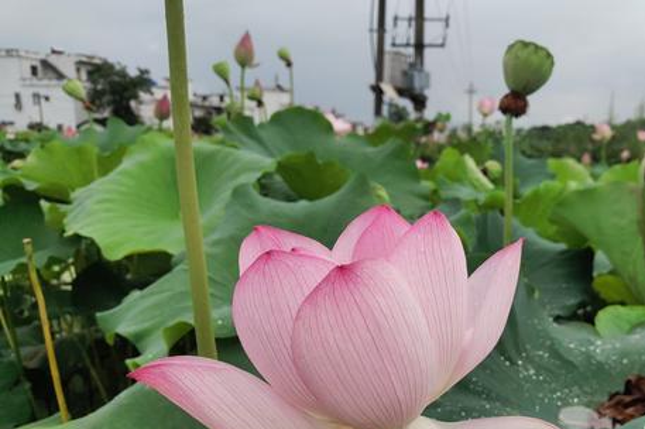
depth from camera for the lotus stem located at 45,332
Use inches. Return JSON.
=> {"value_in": 50.1}
What is the distance between the camera and the point at 525,354, in inches? Return JSON.
=> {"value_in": 46.6}
Distance from the point at 525,354 to the lotus stem located at 45,332, in inches? Return JSON.
=> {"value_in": 20.0}
Of the two, the point at 371,326 and the point at 525,339, which is closest to the camera? Return JSON.
=> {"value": "point at 371,326"}
